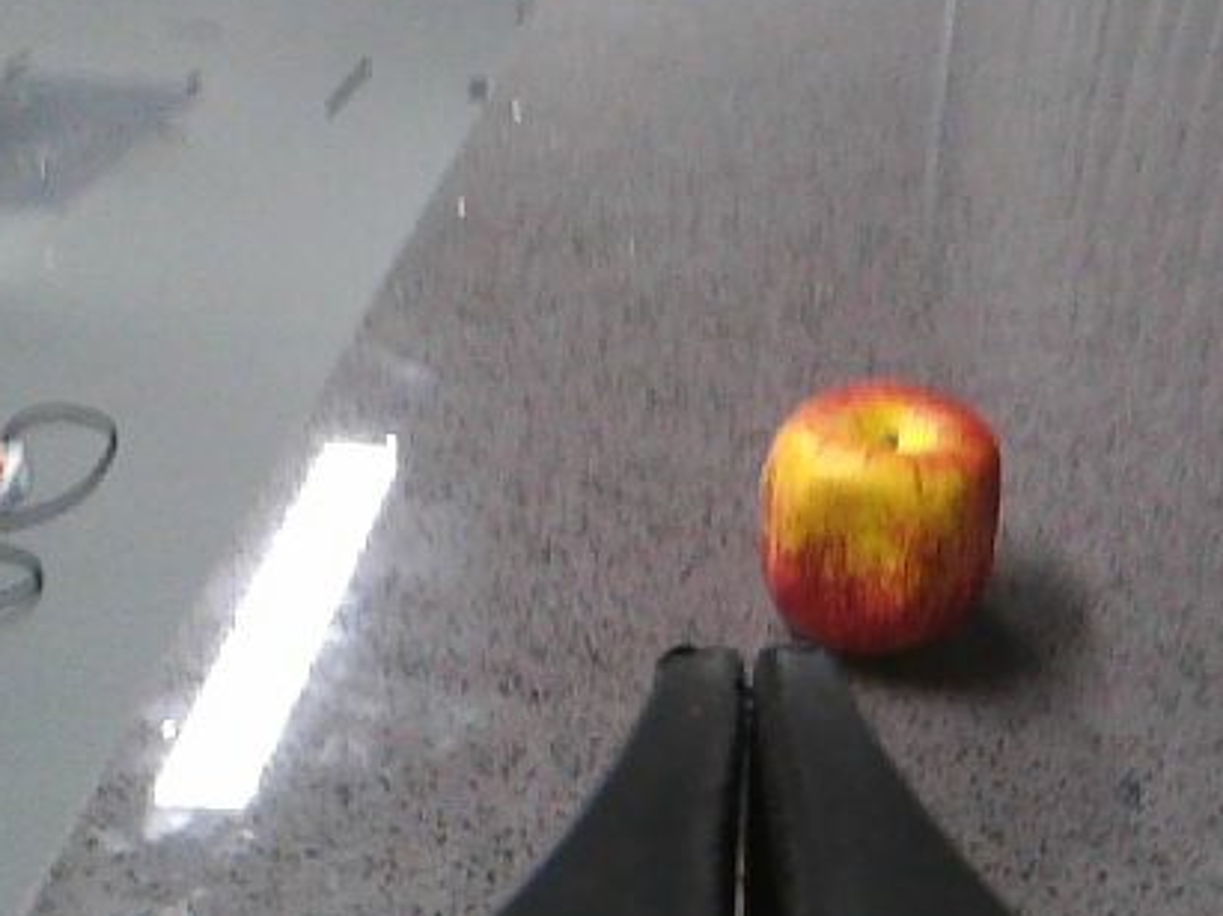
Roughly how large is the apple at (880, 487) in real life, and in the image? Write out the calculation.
Actual size ≈ 7.8 cm
Endpoints: (880, 379), (880, 649)
Apparent size = 649 - 379 = 270 px
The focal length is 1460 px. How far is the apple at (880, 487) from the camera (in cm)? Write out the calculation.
Distance from the camera = focal length * actual size / apparent size = 1460 * 7.8 / 270 = 42.2 cm
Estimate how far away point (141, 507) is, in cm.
186.6
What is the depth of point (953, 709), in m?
0.400
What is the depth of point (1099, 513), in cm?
48.1
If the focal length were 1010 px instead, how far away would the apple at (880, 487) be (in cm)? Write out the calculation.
Distance from the camera = focal length * actual size / apparent size = 1010 * 7.8 / 270 = 29.2 cm
